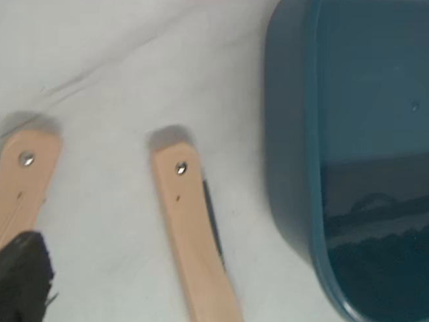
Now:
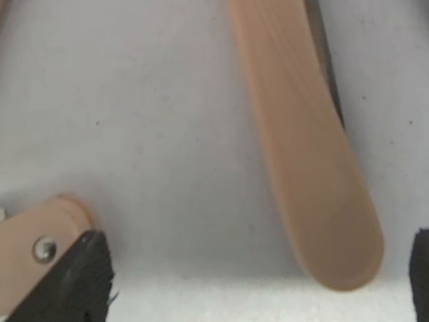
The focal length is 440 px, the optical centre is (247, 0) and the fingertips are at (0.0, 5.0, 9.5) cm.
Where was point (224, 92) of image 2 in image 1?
[161, 265]
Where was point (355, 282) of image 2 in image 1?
out of view
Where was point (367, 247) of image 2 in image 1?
out of view
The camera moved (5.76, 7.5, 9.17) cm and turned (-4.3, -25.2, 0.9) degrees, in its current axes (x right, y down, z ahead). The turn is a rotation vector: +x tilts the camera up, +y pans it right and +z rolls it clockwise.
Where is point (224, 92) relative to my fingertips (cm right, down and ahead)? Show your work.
Match in image 1: (161, 265)
Lens distortion: small
With the camera's turn undone = (161, 265) rotated by (4.3, 25.2, -0.9) degrees = (361, 225)
Shift in x = 361 - 224 = 137 px
Pixels from centre = 361 - 247 = 114 px
Depth = (focal length * move right - pixels from centre * move ahead) / shift = (440 * 5.76 - 114 * 9.17) / 137 = (2534.4 - 1045.38) / 137 = 1489.02 / 137 = 10.9 cm
Right of the camera ~ -0.6 cm
Down from the camera ~ 2.1 cm
From the fingertips = (right, down, depth) - fingertips = (-0.6, 2.1, 10.9) - (0.0, 5.0, 9.5) = (-0.6, -2.9, 1.4) cm
Is that point where the fingertips would close? no
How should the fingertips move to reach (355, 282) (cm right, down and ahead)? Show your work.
Match in image 1: out of view, so can't triangulate
Depth by eye ~ 10.2 cm
Right of the camera ~ 2.5 cm
Down from the camera ~ 6.1 cm
From the fingertips = (right, down, depth) - fingertips = (2.5, 6.1, 10.2) - (0.0, 5.0, 9.5) = (2.5, 1.1, 0.7) cm
Is that point where the fingertips would close? maybe
